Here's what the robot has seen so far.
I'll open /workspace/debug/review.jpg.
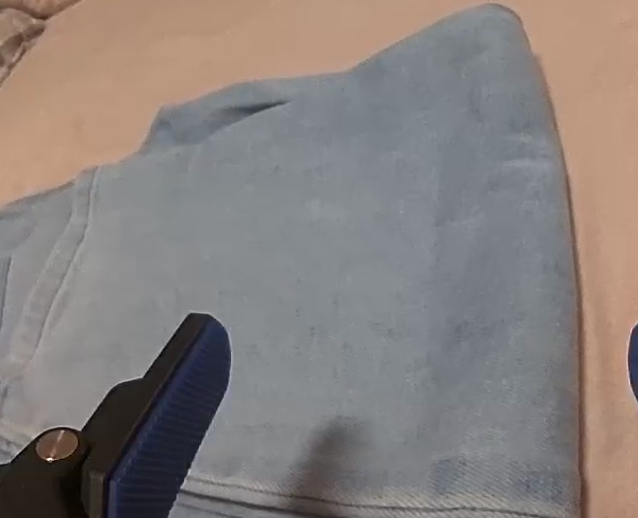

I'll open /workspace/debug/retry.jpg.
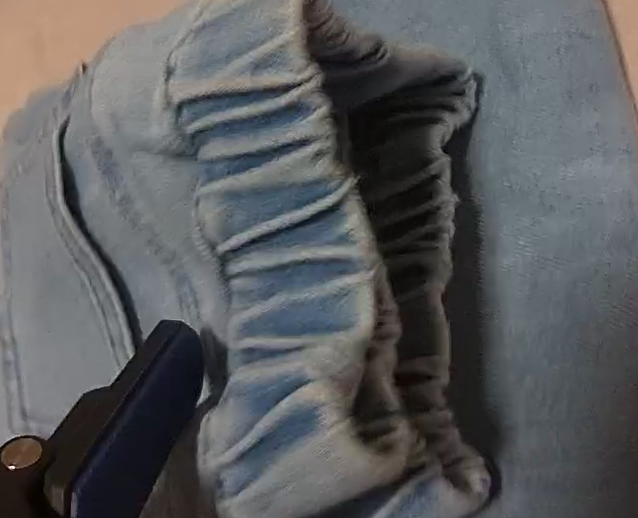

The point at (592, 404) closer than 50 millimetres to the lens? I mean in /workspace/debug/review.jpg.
no
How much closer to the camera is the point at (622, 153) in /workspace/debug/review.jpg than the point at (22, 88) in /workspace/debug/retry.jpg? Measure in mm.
194 millimetres
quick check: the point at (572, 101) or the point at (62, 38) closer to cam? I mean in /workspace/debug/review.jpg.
the point at (572, 101)
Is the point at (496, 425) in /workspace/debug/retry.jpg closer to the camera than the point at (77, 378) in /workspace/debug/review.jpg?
yes
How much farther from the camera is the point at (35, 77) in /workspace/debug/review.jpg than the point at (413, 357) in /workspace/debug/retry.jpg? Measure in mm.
525 millimetres
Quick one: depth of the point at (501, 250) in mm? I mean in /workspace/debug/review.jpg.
roughly 154 millimetres
